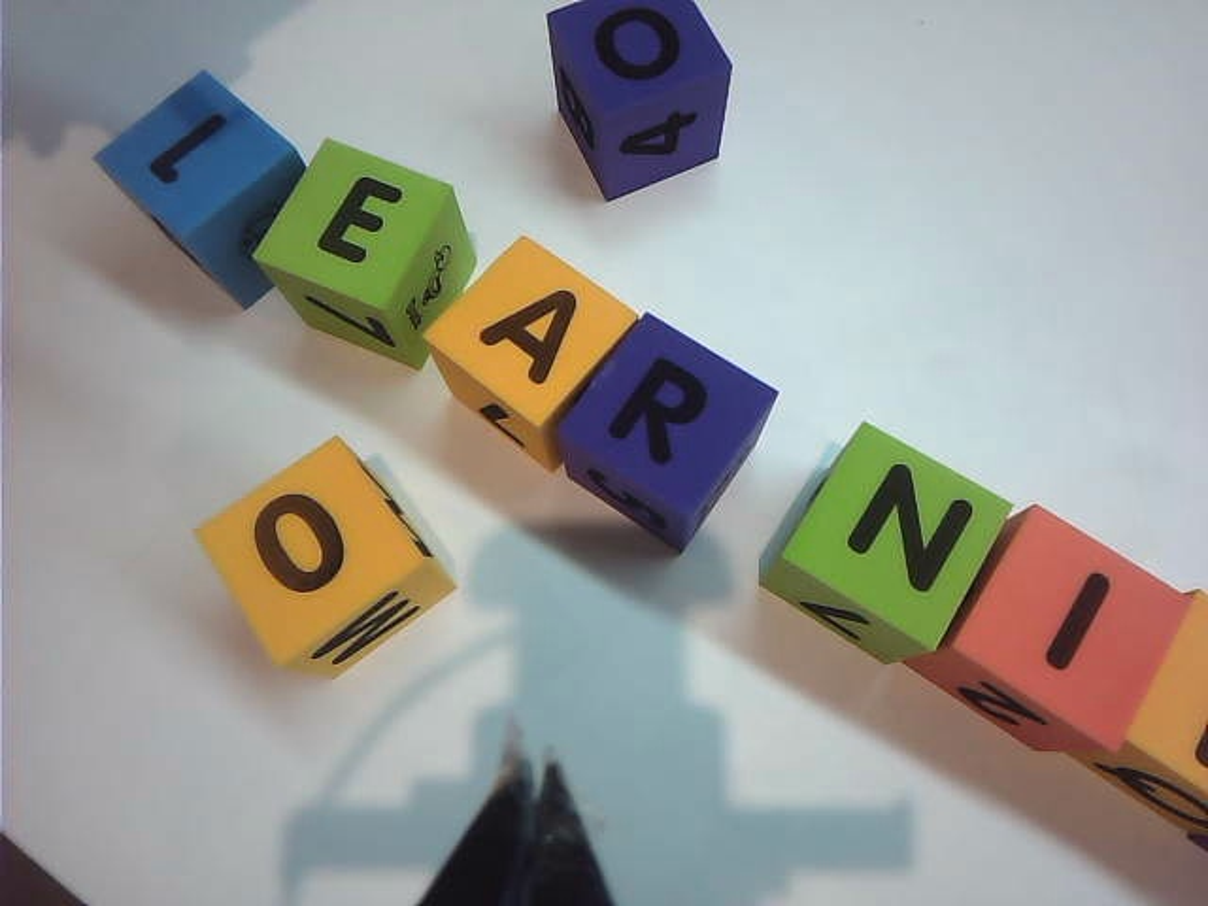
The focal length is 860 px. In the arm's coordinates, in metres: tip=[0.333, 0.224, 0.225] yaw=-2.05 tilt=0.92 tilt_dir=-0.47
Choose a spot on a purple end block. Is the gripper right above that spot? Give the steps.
Purple end block: pixel (665, 423)
Spot straight below the gripper: (598, 783)
Error right in the image ≈ 0.020 m
Error up in the image ≈ 0.104 m
Image right, in the arm's axes = (cos(yaw), sin(yaw)) = (cos(-2.05), sin(-2.05)) = (-0.461, -0.887)
Image up, in the arm's axes = (-sin(yaw), cos(yaw)) = (0.887, -0.461)
Move = error right × image right + error up × image up = 0.020 × (-0.461, -0.887) + 0.104 × (0.887, -0.461) = (0.083, -0.066) m
New position = tip + move = (0.333, 0.224) + (0.083, -0.066) = (0.416, 0.158) m
Length of the move = √(0.083² + (-0.066)²) = 0.106 m
Lined up (within 0.02 m)? 0.106 ≥ 0.02, so no
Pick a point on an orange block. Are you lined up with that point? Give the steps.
Orange block: pixel (1054, 650)
Spot straight below the gripper: (598, 783)
Error right in the image ≈ 0.130 m
Error up in the image ≈ 0.038 m
Image right, in the arm's axes = (cos(yaw), sin(yaw)) = (cos(-2.05), sin(-2.05)) = (-0.461, -0.887)
Image up, in the arm's axes = (-sin(yaw), cos(yaw)) = (0.887, -0.461)
Move = error right × image right + error up × image up = 0.130 × (-0.461, -0.887) + 0.038 × (0.887, -0.461) = (-0.026, -0.133) m
New position = tip + move = (0.333, 0.224) + (-0.026, -0.133) = (0.307, 0.091) m
Length of the move = √((-0.026)² + (-0.133)²) = 0.136 m
Lined up (within 0.02 m)? 0.136 ≥ 0.02, so no
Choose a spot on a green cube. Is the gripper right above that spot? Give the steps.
Green cube: pixel (367, 250)
Spot straight below the gripper: (598, 783)
Error right in the image ≈ -0.079 m
Error up in the image ≈ 0.164 m
Image right, in the arm's axes = (cos(yaw), sin(yaw)) = (cos(-2.05), sin(-2.05)) = (-0.461, -0.887)
Image up, in the arm's axes = (-sin(yaw), cos(yaw)) = (0.887, -0.461)
Move = error right × image right + error up × image up = -0.079 × (-0.461, -0.887) + 0.164 × (0.887, -0.461) = (0.182, -0.006) m
New position = tip + move = (0.333, 0.224) + (0.182, -0.006) = (0.515, 0.218) m
Length of the move = √(0.182² + (-0.006)²) = 0.182 m
Lined up (within 0.02 m)? 0.182 ≥ 0.02, so no
